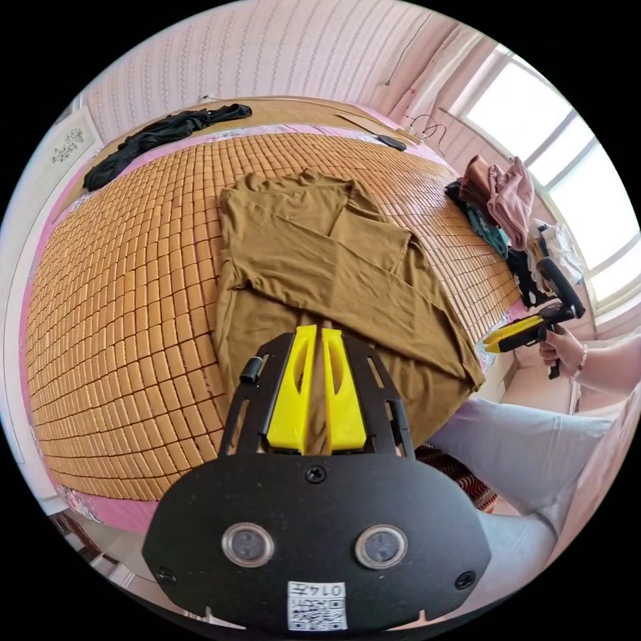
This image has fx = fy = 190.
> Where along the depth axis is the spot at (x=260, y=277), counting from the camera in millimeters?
272
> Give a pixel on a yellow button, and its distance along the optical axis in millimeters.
not found
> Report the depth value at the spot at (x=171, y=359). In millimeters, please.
214
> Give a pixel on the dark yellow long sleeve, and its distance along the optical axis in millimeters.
(x=313, y=266), 297 millimeters
